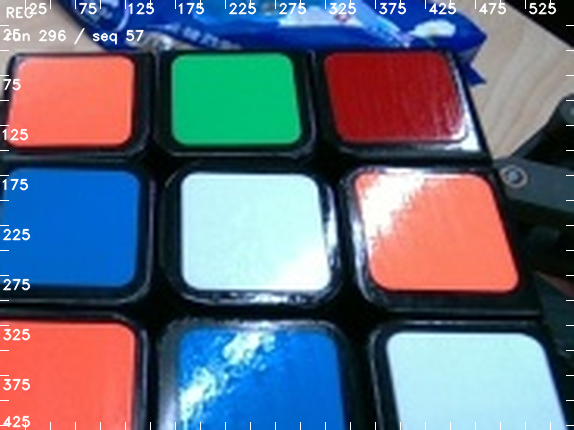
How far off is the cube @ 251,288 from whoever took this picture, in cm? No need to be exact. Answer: 7 centimetres
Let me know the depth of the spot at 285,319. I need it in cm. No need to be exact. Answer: 7 centimetres
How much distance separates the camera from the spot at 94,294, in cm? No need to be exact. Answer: 7 centimetres
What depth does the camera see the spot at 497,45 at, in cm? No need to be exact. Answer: 47 centimetres
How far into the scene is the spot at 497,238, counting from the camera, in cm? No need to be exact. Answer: 8 centimetres
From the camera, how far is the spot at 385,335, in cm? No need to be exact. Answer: 7 centimetres
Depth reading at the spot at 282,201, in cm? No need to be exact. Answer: 8 centimetres
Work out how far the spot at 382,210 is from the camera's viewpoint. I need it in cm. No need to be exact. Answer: 8 centimetres
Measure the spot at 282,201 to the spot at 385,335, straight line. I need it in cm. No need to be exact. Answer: 2 centimetres
